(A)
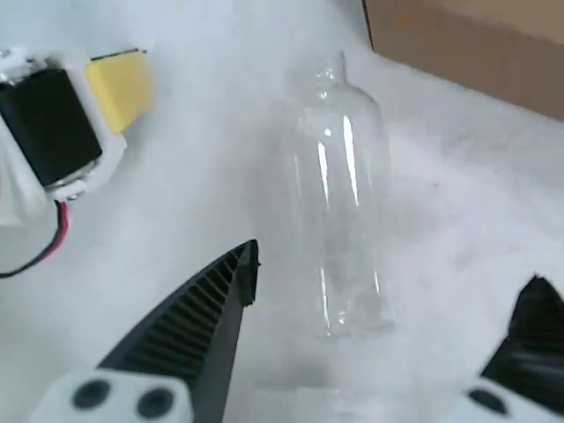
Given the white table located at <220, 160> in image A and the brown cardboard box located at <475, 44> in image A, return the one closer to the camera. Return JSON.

{"value": "brown cardboard box"}

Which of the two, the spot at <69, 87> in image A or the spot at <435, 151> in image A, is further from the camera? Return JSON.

{"value": "spot at <435, 151> in image A"}

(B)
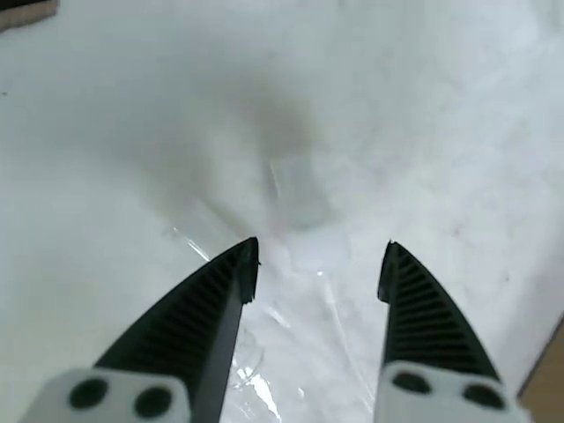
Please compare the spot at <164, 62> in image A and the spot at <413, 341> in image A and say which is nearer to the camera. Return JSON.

{"value": "spot at <413, 341> in image A"}

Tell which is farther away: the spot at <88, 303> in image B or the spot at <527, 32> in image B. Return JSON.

{"value": "spot at <527, 32> in image B"}

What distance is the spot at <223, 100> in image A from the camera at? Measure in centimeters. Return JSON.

{"value_cm": 23.2}

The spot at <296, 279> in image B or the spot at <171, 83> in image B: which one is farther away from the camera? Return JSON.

{"value": "spot at <296, 279> in image B"}

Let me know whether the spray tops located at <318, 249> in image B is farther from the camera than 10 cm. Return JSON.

{"value": true}

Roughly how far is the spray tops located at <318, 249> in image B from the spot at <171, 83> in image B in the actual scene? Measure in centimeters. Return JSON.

{"value_cm": 8.6}

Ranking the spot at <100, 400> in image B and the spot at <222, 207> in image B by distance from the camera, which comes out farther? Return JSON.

{"value": "spot at <222, 207> in image B"}

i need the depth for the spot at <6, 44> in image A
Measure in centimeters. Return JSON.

{"value_cm": 30.7}

